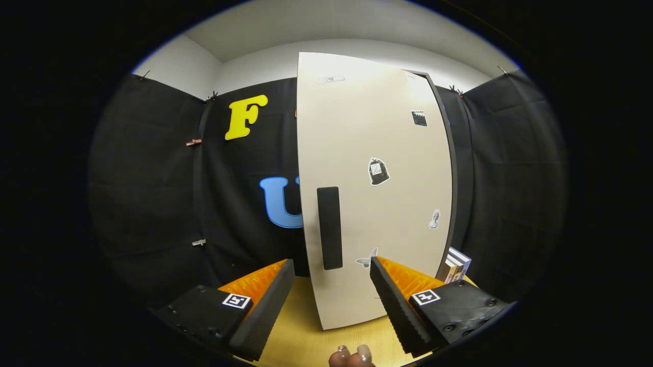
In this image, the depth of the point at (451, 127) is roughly 78 cm.
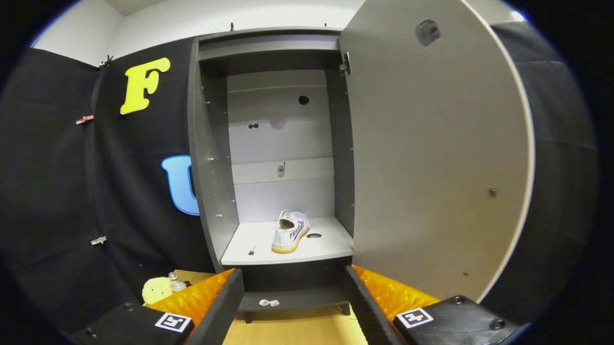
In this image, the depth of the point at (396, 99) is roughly 29 cm.
